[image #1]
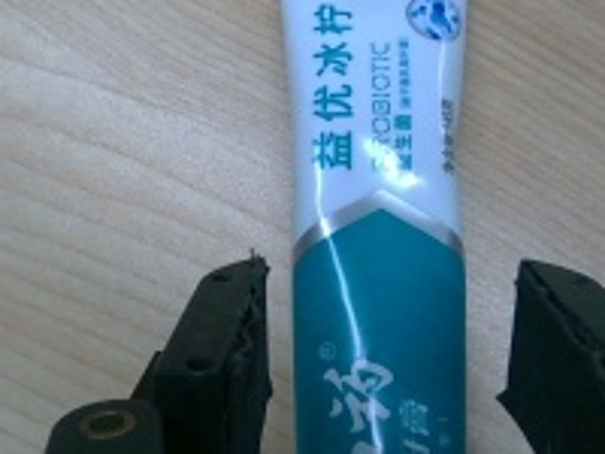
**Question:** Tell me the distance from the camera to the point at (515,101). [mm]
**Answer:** 151

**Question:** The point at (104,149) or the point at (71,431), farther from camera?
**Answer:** point at (104,149)

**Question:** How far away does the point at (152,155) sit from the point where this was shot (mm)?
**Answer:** 154

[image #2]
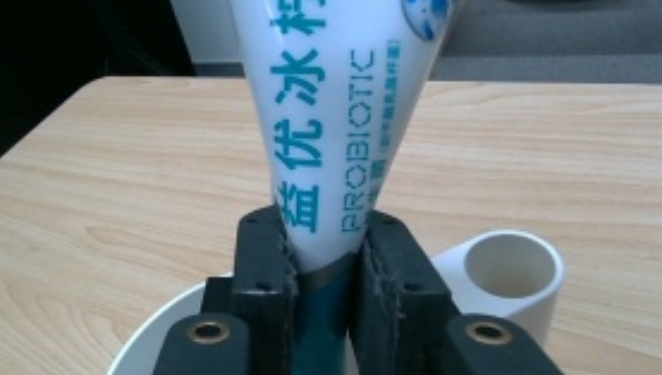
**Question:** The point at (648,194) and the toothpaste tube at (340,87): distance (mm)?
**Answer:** 241

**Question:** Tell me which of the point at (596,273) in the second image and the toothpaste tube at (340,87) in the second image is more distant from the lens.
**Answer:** point at (596,273) in the second image

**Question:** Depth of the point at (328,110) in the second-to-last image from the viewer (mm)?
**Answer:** 136

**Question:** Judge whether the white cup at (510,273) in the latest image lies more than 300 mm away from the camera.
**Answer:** no

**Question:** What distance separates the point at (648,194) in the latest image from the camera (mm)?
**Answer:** 262

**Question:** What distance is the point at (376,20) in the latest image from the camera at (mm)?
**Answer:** 69

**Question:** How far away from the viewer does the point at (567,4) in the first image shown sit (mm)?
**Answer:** 155

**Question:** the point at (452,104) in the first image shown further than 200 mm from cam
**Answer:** no

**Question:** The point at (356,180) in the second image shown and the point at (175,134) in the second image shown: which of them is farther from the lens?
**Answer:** point at (175,134) in the second image shown

